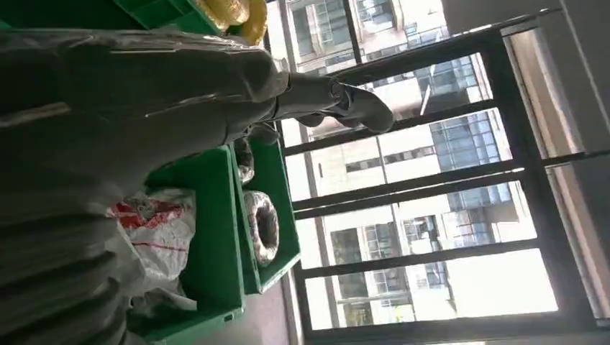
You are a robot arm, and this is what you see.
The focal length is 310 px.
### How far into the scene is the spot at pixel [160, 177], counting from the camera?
0.565 m.

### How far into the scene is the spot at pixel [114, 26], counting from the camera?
0.554 m.

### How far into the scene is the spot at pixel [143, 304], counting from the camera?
0.413 m.

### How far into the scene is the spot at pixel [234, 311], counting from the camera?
0.492 m.

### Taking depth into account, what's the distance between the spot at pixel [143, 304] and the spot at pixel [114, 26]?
0.478 m.

